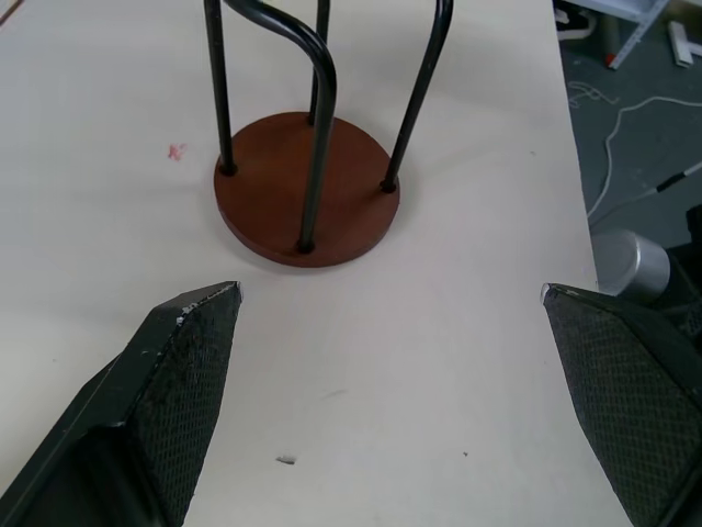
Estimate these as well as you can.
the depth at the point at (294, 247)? ~215 mm.
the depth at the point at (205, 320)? ~80 mm.
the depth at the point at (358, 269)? ~224 mm.
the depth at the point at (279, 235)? ~216 mm.
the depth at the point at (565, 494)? ~188 mm.
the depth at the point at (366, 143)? ~252 mm.
